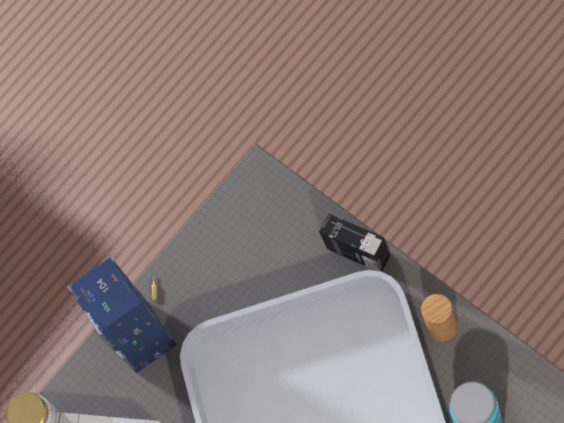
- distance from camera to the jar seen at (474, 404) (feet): 7.2
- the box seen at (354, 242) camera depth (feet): 7.7
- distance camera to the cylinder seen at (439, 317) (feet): 7.5
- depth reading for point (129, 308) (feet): 7.4
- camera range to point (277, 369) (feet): 7.8
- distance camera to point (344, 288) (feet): 7.8
